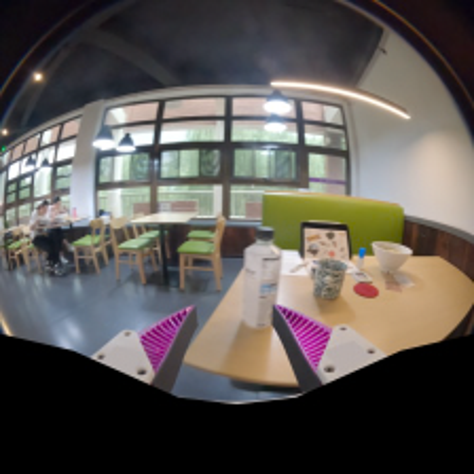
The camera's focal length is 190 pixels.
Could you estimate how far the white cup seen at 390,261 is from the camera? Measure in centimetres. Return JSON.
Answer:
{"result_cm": 50.0}
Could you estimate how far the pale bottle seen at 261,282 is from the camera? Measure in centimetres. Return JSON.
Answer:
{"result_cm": 32.4}
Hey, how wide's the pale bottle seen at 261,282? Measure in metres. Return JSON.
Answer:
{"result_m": 0.063}
